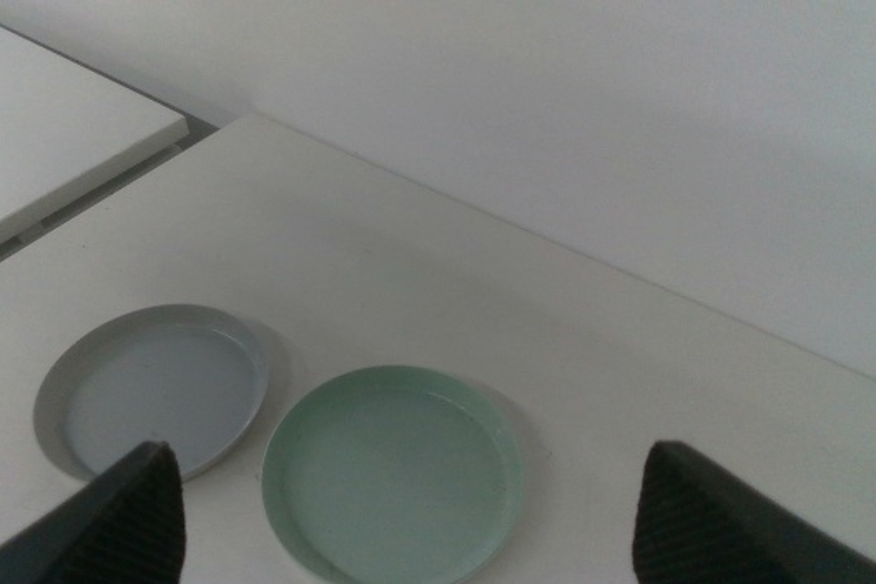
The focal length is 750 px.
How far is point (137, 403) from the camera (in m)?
0.61
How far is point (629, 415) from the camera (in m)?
0.58
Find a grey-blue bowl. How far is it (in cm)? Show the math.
Position in the image: (152, 386)
Opposite edges: (37, 392), (266, 392)
Size in the image = 266 − 37 = 229 px
True size ≈ 18.4 cm
Distance from the camera = focal length × true size ÷ size in the image = 750 × 18.4 ÷ 229 = 60.3 cm
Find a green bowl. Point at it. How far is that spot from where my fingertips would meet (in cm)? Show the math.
Where the fingertips would meet: at (406, 506), depth ≈ 11.9 cm
Green bowl: at (391, 480), depth ≈ 54.3 cm
Ahead = object depth − fingertip depth = 54.3 − 11.9 = 42.4 cm
Right of the fingertips ≈ 1.6 cm
Down from the fingertips ≈ 9.6 cm
Total distance = √(ahead² + right² + down²) = √(42.4² + 1.6² + 9.6²) = 43.5 cm
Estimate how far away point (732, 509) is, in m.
0.09
